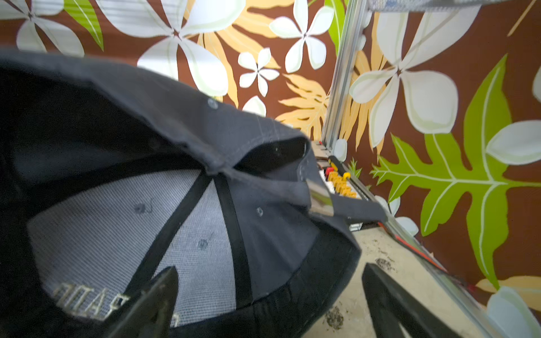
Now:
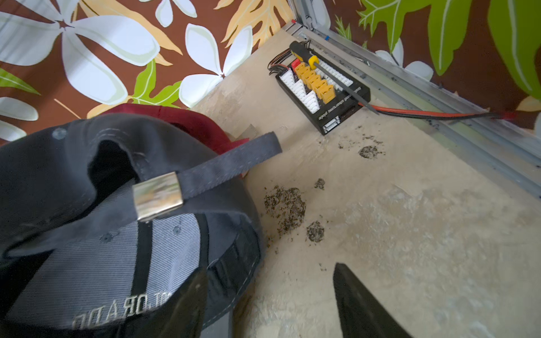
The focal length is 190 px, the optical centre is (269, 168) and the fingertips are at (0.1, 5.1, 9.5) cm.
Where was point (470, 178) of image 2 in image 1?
[465, 322]
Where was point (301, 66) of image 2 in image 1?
[334, 174]
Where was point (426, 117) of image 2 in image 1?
[423, 258]
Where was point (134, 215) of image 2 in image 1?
[309, 201]
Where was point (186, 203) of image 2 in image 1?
[330, 217]
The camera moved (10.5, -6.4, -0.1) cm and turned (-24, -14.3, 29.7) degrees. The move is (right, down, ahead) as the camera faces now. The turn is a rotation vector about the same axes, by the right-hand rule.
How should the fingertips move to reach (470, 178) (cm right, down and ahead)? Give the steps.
Match in image 1: (465, 322)
Lens distortion: small
Without the rotation = (465, 322) rotated by (24, 14.3, -29.7) degrees = (604, 110)
Disparity in x = 604 - 470 = 134 px
Pixels from centre = 604 - 269 = 335 px
Depth = (focal length * move right - pixels from centre * move ahead) / disparity = (190 * 10.5 - 335 * (-0.1)) / 134 = (1995 - (-33.5)) / 134 = 2028.5 / 134 = 15.1 cm
Right of the camera = (x - centre x) * depth / focal length = (470 - 269) * 15.1 / 190 = 16.0 cm
Down from the camera = (y - centre y) * depth / focal length = (178 - 168) * 15.1 / 190 = 0.8 cm
From the fingertips = (right, down, depth) - fingertips = (16.0, 0.8, 15.1) - (0.1, 5.1, 9.5) = (15.9, -4.3, 5.6) cm
Between the fingers? no
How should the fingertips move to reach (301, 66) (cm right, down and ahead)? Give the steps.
Match in image 1: (334, 174)
Lens distortion: small
Without the rotation = (334, 174) rotated by (24, 14.3, -29.7) degrees = (373, 30)
Disparity in x = 373 - 301 = 72 px
Pixels from centre = 373 - 269 = 104 px
Depth = (focal length * move right - pixels from centre * move ahead) / disparity = (190 * 10.5 - 104 * (-0.1)) / 72 = (1995 - (-10.4)) / 72 = 2005.4 / 72 = 27.9 cm
Right of the camera ≈ 4.7 cm
Down from the camera ≈ -13.9 cm
From the fingertips = (right, down, depth) - fingertips = (4.7, -13.9, 27.9) - (0.1, 5.1, 9.5) = (4.6, -19.0, 18.4) cm
Between the fingers? no
